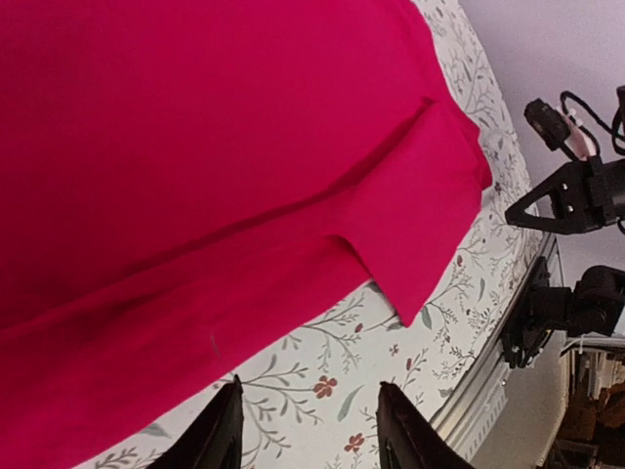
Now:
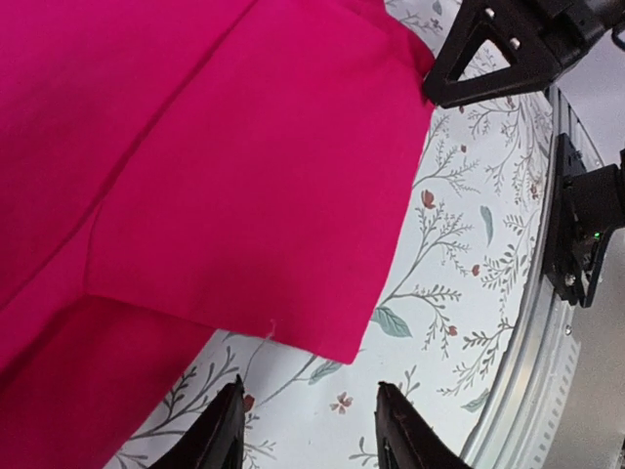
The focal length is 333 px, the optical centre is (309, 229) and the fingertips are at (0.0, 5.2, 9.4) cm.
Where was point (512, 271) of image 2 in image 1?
[484, 324]
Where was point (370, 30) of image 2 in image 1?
[468, 155]
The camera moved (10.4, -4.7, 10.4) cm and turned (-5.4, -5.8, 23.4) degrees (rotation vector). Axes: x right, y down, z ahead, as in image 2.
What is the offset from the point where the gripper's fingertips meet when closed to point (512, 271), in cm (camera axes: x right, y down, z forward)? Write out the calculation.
Match in image 1: (484, 324)
Lens distortion: large, but it mostly cancels out here
Corrected for the turn = (484, 324) rotated by (5.4, 5.8, -23.4) degrees = (545, 209)
Disparity in y = 209 − 271 = -62 px
Pixels from centre = 209 − 229 = -20 px
Depth = (focal length × move down − pixels from centre × move ahead) ÷ disparity = (333 × (-4.7) − (-20) × 10.4) ÷ (-62) = (-1565.1 − (-208)) ÷ (-62) = -1357.1 ÷ (-62) = 21.9 cm
Right of the camera ≈ 15.3 cm
Down from the camera ≈ 3.1 cm
From the fingertips = (right, down, depth) − fingertips = (15.3, 3.1, 21.9) − (0.0, 5.2, 9.4) = (15.3, -2.1, 12.5) cm
Would the fingertips close on that exact spot? no
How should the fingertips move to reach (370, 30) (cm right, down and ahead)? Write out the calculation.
Match in image 1: (468, 155)
Lens distortion: too large to triangulate
Depth by eye ≈ 16.7 cm
Right of the camera ≈ 3.5 cm
Down from the camera ≈ -11.5 cm
From the fingertips = (right, down, depth) − fingertips = (3.5, -11.5, 16.7) − (0.0, 5.2, 9.4) = (3.5, -16.7, 7.3) cm
Would the fingertips close on that exact spot? no
